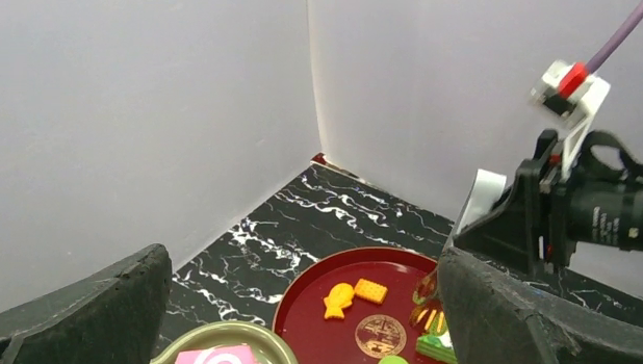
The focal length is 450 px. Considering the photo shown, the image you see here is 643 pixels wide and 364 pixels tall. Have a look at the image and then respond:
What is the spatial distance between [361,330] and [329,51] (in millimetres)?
495

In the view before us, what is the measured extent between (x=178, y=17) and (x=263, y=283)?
418 mm

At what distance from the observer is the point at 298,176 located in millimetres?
940

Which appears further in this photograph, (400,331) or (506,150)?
(506,150)

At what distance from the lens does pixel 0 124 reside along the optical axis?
50.2 centimetres

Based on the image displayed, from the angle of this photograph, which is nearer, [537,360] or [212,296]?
[537,360]

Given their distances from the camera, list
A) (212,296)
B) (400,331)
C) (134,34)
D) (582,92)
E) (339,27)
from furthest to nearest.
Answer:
(339,27) > (212,296) > (400,331) > (134,34) > (582,92)

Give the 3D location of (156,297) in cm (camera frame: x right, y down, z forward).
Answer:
(-5.1, 3.6, 13.6)

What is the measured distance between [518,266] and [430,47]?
0.421 m

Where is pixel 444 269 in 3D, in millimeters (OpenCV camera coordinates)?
(40, 28, 145)

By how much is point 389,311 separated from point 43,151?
51.4 centimetres

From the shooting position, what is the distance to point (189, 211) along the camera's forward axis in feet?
2.477

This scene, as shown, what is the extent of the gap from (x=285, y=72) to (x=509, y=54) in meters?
0.384

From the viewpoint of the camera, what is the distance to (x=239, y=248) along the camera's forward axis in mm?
783

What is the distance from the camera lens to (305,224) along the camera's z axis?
825 mm

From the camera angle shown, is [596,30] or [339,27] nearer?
[596,30]

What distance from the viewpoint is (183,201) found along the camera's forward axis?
740mm

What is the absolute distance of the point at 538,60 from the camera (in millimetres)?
612

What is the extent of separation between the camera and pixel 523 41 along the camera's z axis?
61.1 cm

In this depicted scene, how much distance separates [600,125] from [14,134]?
0.735m

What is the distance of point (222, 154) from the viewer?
776 mm

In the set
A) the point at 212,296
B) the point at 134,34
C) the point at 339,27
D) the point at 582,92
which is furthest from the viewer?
the point at 339,27

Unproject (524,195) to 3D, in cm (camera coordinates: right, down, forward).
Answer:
(15.5, 1.0, 34.6)
